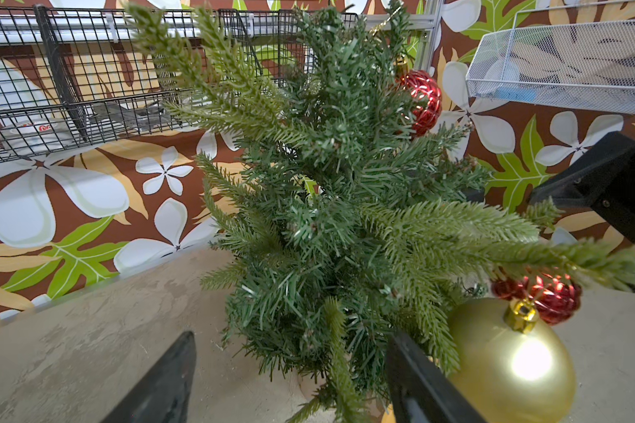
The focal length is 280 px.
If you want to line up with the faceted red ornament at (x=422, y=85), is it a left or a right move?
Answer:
right
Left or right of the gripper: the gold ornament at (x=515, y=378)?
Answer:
right
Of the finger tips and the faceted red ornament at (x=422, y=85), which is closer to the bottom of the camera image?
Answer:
the finger tips
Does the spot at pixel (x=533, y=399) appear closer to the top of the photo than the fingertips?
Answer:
no
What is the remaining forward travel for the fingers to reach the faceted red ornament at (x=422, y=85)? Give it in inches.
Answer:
6.1 in
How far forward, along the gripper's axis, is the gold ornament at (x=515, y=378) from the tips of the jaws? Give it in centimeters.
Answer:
1.3 cm
